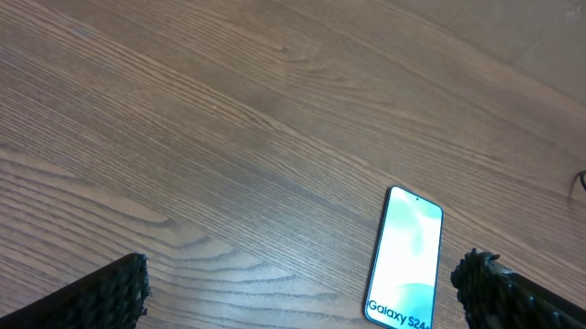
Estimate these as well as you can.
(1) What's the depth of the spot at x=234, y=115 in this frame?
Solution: 0.358 meters
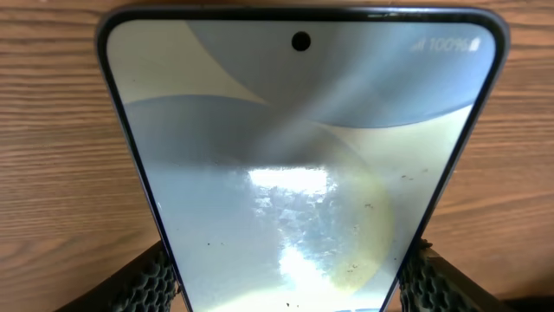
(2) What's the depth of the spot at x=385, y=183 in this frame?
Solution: 0.068 meters
